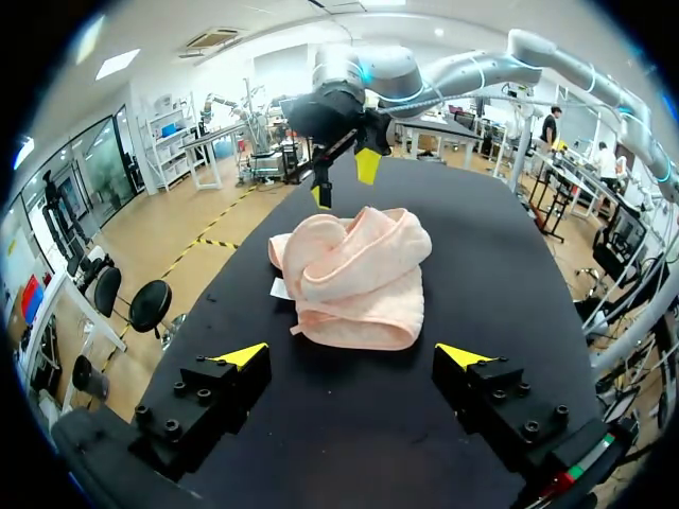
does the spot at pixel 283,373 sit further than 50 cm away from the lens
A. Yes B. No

B. No

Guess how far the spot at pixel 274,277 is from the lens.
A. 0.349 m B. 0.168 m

A. 0.349 m

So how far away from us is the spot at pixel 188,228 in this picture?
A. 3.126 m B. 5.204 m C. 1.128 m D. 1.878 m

D. 1.878 m

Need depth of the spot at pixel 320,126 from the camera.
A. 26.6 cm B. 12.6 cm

A. 26.6 cm

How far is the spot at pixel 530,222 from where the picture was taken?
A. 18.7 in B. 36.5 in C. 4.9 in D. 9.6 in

A. 18.7 in

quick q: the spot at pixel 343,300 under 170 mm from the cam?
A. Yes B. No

B. No

